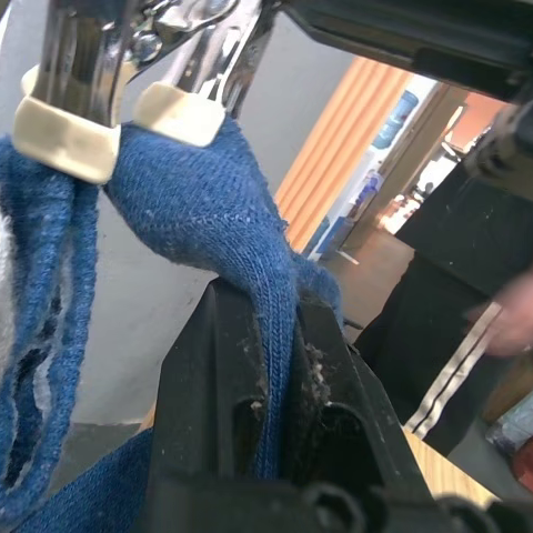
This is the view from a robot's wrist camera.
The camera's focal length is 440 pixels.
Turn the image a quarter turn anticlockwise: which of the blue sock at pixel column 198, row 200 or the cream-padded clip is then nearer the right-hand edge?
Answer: the blue sock
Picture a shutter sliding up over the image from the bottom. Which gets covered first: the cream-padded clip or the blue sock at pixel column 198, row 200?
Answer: the blue sock
